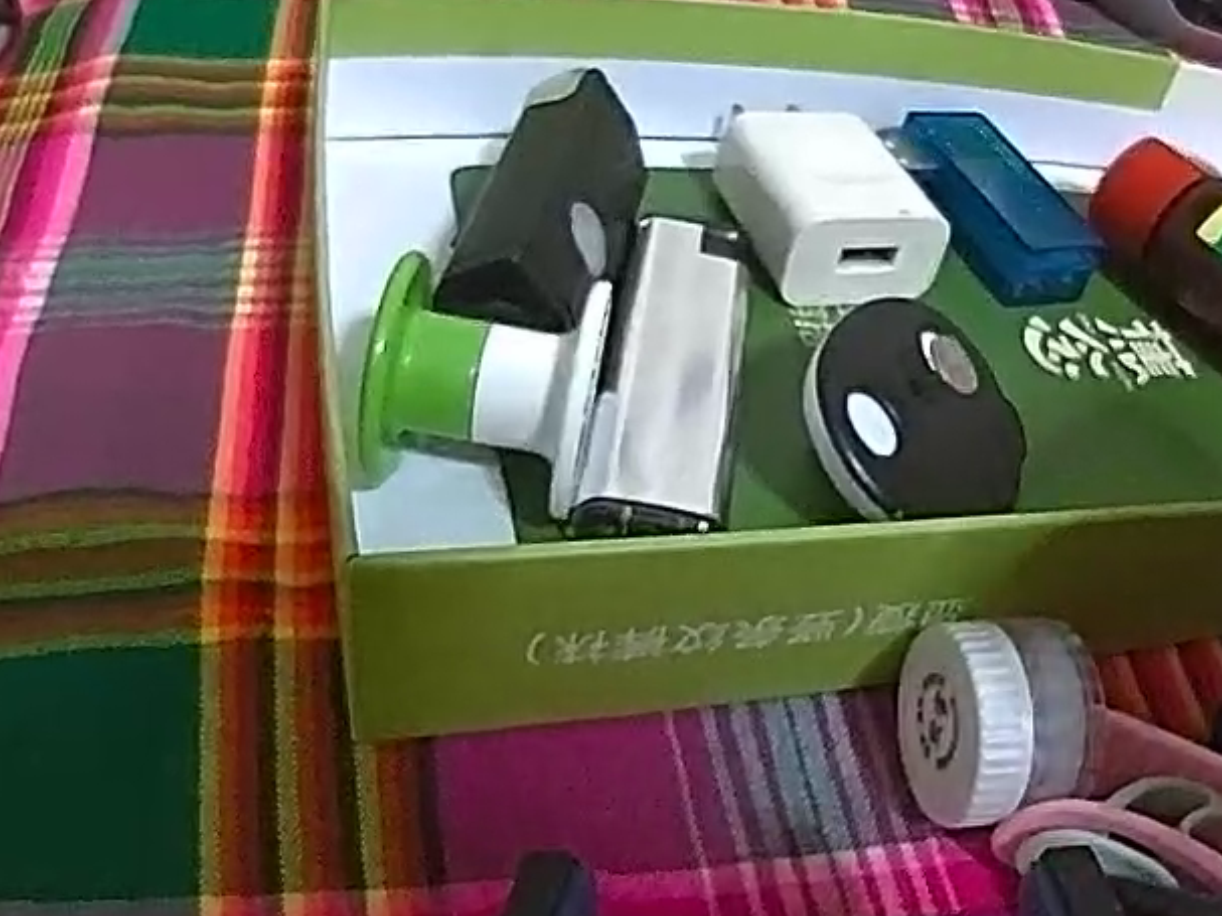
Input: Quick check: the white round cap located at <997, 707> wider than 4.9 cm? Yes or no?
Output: no
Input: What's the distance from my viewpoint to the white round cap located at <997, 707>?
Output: It's roughly 15 cm from the lens.
